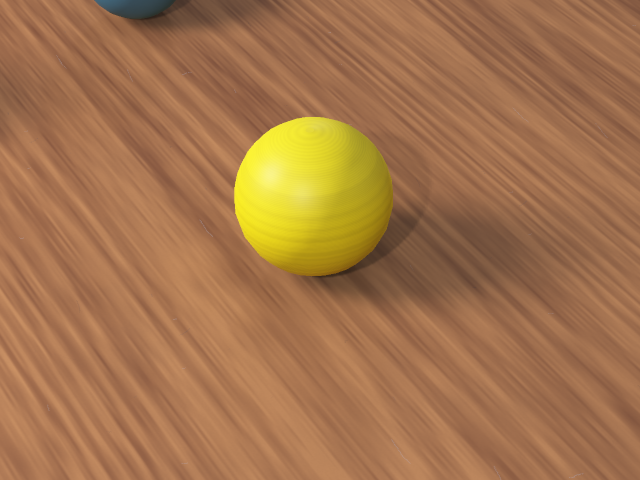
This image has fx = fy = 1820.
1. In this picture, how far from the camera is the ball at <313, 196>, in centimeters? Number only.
73.2
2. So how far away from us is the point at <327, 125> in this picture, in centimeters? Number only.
74.9
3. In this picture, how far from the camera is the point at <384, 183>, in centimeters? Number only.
75.0
